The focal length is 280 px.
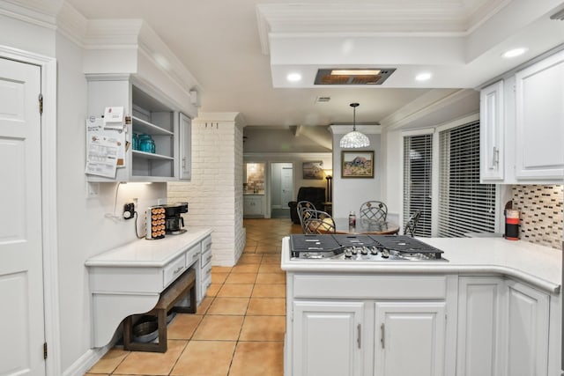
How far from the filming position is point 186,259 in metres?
2.47

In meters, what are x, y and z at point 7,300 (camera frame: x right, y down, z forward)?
(-1.55, 0.64, 1.59)

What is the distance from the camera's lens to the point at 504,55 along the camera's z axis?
171cm

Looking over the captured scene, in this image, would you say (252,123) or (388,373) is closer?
(388,373)

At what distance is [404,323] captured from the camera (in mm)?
1582

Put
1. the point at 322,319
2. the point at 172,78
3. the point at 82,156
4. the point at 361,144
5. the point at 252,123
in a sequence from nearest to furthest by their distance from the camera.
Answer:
the point at 322,319 < the point at 82,156 < the point at 172,78 < the point at 361,144 < the point at 252,123

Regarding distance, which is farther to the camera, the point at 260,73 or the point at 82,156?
the point at 260,73

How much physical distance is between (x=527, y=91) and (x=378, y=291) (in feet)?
5.22

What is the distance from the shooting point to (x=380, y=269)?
1552 millimetres

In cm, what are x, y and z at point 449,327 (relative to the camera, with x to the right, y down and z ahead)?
(94, 78, 159)

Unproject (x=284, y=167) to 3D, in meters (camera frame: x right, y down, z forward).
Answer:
(0.08, -0.75, 10.42)

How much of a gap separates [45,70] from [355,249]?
6.98 feet

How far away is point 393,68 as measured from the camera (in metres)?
1.87

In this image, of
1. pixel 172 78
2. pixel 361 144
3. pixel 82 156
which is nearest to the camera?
pixel 82 156

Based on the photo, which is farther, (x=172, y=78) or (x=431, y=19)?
(x=172, y=78)

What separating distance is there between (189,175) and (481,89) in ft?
9.34

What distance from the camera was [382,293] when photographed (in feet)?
5.19

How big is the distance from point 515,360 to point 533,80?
165 cm

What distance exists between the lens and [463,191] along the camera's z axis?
3.54 metres

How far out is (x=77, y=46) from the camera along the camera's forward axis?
75.2 inches

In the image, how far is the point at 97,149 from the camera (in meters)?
1.96

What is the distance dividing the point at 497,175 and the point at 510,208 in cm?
57

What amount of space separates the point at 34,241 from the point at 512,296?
8.98 ft
